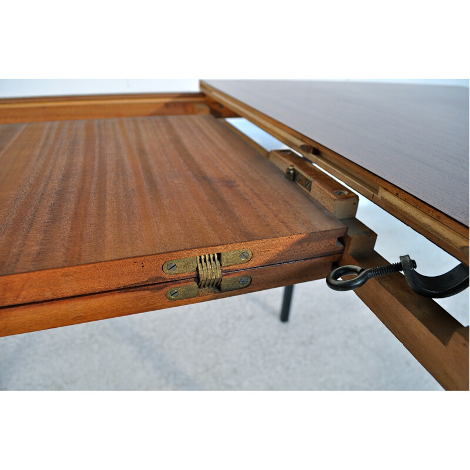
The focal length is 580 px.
Q1. Please report the distance between the lens and the threaded bolt.
[a] 7.3 inches
[b] 15.6 inches
A1. [b]

Q2. Could you tell me how long the metal bracket at (193, 261) is in the real world?
[a] 18.9 inches
[b] 9.7 inches
[c] 5.0 inches
[d] 2.5 inches
A2. [d]

Q3. Which one is deeper in the image, the metal bracket at (193, 261) or the tapered leg at (286, 303)?
[a] the tapered leg
[b] the metal bracket
A3. [a]

